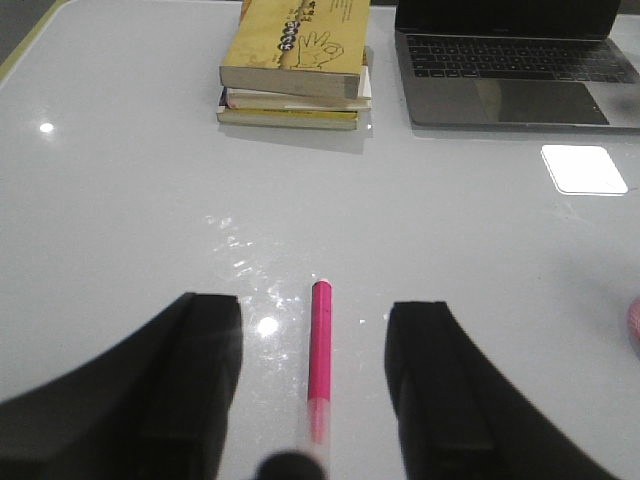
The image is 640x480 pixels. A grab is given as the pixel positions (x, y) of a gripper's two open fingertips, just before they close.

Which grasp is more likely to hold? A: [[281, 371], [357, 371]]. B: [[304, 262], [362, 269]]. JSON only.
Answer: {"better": "A", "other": "misses"}

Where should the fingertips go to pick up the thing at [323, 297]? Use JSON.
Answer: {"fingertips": [[295, 346], [344, 347]]}

